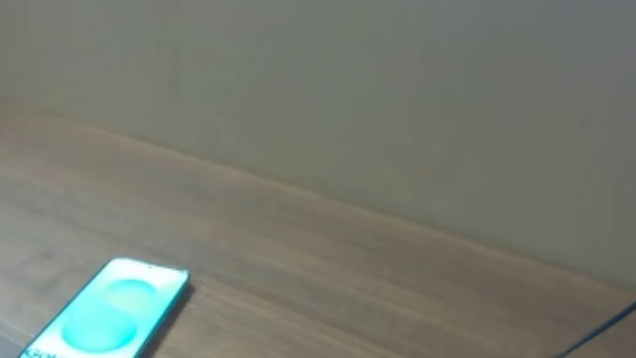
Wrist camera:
How far from the camera would you say pixel <601, 325> is (m)?
0.512 meters
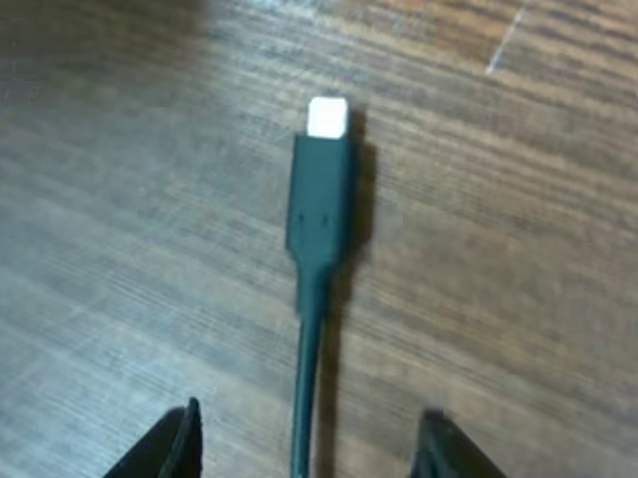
How far from the camera would you say the charger at <319, 211> is (m)?
0.121 meters
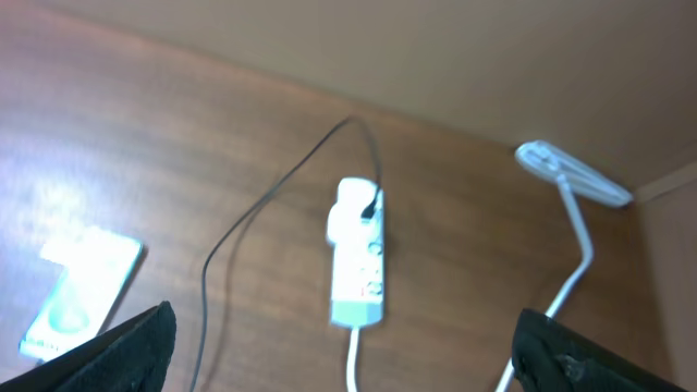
How far from the camera would you say the socket at <357, 256> is (m)?
0.467 meters
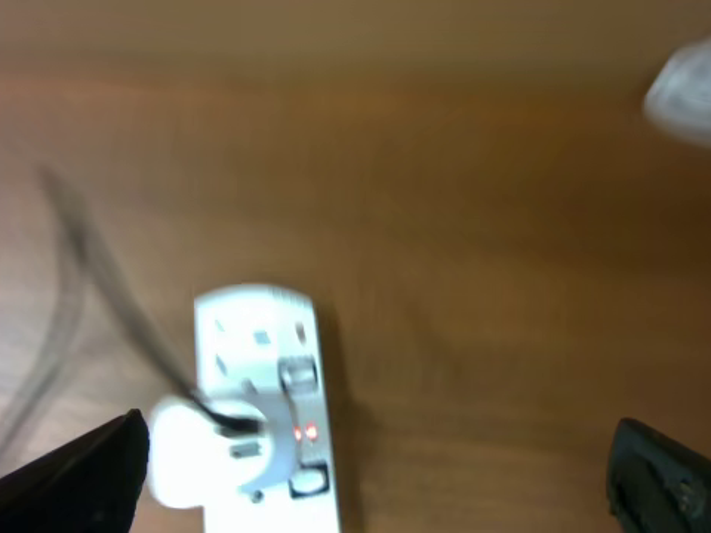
How far from the camera would you say pixel <254, 378> is (m)?
0.267 meters
